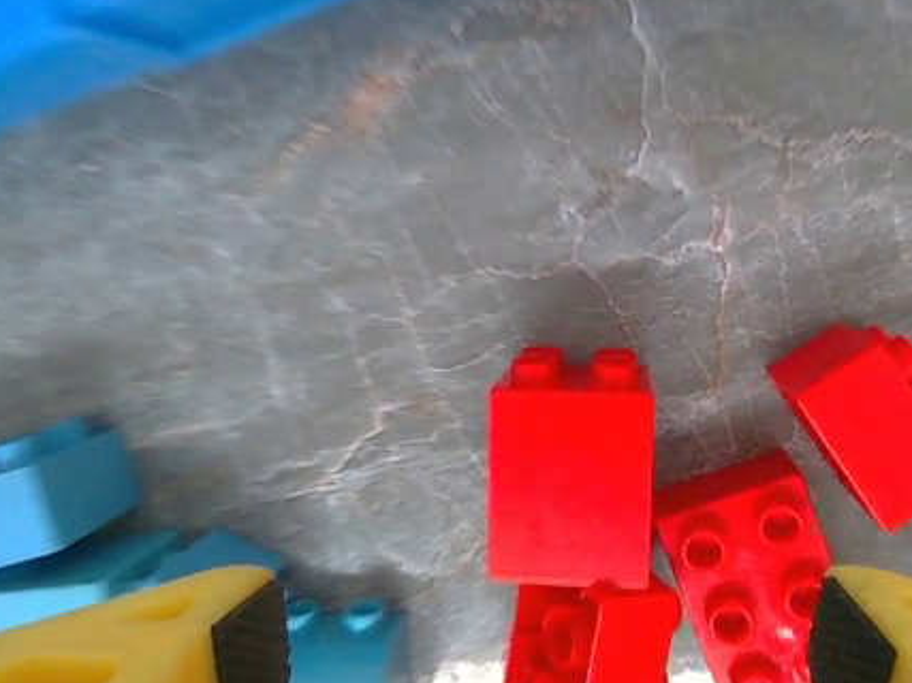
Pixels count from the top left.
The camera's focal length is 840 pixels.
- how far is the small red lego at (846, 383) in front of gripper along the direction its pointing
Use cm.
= 6.3
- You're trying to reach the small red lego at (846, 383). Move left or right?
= right
